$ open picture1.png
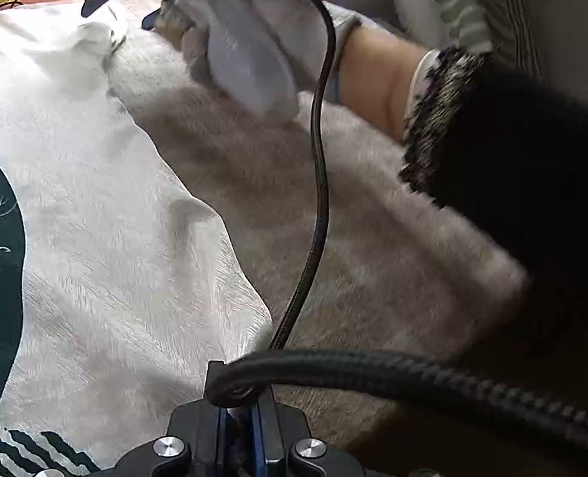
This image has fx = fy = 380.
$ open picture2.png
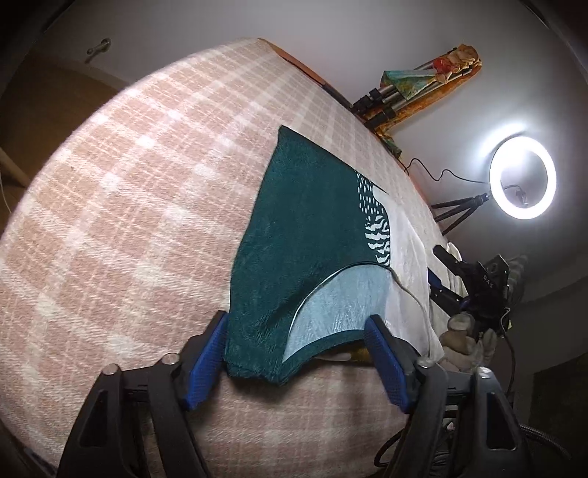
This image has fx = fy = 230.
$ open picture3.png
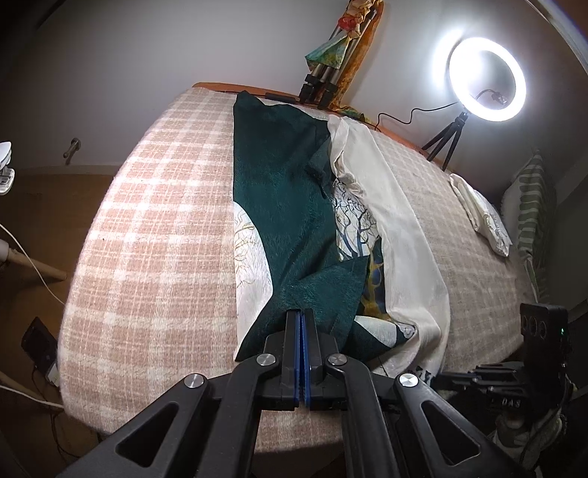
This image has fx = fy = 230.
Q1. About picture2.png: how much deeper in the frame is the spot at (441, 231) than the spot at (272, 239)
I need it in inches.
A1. 17.9 inches

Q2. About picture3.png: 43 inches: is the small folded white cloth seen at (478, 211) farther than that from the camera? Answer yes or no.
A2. No

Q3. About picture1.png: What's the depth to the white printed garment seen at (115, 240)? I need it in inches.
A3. 6.8 inches

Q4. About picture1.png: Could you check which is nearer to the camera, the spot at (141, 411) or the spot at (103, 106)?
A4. The spot at (141, 411)

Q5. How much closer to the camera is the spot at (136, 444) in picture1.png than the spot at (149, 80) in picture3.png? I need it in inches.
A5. 11.1 inches

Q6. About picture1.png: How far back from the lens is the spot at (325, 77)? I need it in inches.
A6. 9.2 inches

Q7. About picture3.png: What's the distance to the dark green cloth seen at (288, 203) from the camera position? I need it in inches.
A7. 10.2 inches

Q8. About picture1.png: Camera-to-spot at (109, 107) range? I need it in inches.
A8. 9.3 inches

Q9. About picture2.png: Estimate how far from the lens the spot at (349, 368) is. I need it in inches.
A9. 6.6 inches

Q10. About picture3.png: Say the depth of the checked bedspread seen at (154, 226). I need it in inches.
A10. 7.6 inches

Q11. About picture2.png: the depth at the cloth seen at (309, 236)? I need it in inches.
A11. 6.4 inches

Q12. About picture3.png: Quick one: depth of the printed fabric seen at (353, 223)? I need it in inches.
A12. 10.8 inches

